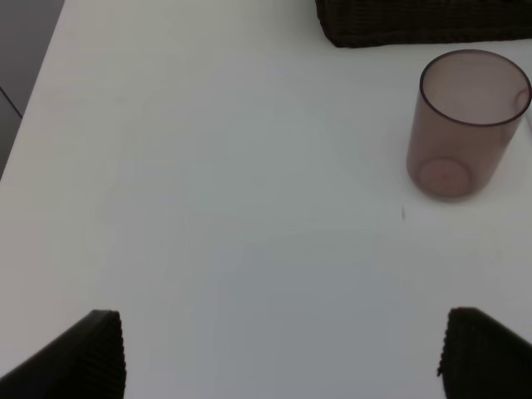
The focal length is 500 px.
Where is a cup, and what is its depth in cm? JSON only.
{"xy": [465, 125], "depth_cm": 31.6}
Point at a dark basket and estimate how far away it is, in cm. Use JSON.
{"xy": [415, 21], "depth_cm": 46.7}
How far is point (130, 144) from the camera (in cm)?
44.7
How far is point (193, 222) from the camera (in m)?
0.399
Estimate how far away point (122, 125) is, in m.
0.459
